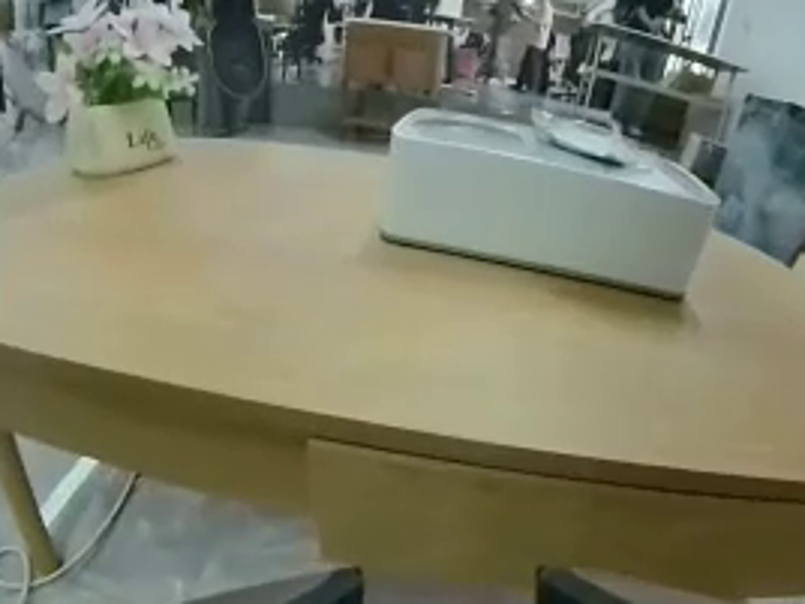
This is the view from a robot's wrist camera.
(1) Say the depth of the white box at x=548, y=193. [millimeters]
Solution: 321 millimeters
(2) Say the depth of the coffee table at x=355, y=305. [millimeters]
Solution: 275 millimeters
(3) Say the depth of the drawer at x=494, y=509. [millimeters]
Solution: 213 millimeters
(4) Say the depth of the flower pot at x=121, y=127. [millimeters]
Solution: 413 millimeters
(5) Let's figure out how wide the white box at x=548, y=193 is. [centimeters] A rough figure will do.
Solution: 9 centimeters
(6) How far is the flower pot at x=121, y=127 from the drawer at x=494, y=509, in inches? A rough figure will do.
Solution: 22 inches
